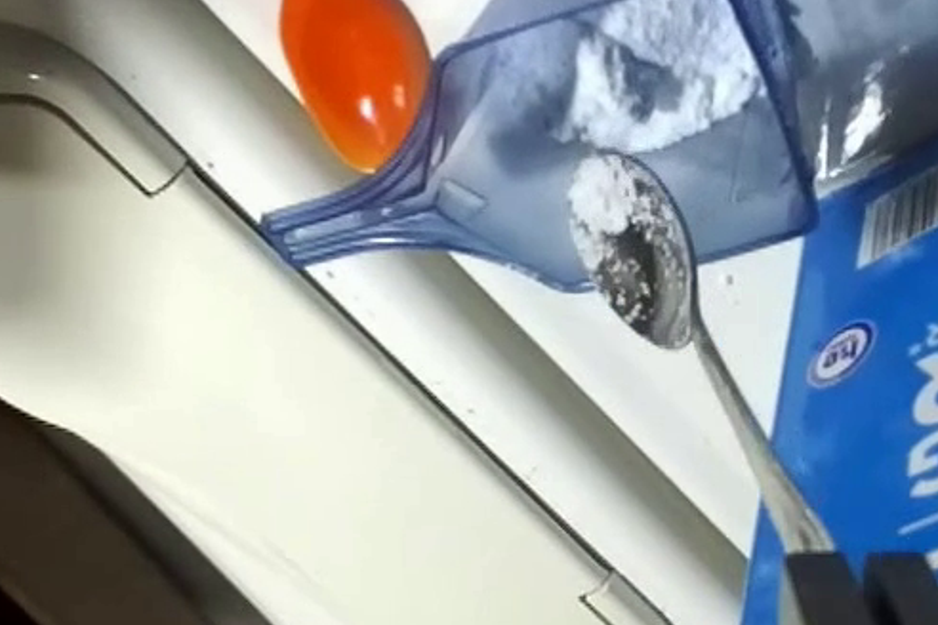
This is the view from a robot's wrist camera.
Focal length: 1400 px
Input: How wide is the white powder located at (668, 77), so I know how far to open the claw? Use a full sentence.
Output: The white powder located at (668, 77) is roughly 0.04 m across.
Input: How far is it from the white powder located at (668, 77) over to the spoon located at (626, 216)? Use a full sentence.
Output: The estimated distance from the spoon located at (626, 216) to the white powder located at (668, 77) is 0.04 m.
Input: What's the camera depth reading for the white powder located at (668, 77)? Use a full sentence.
Output: From the viewpoint of this photo, the white powder located at (668, 77) is 0.28 m away.
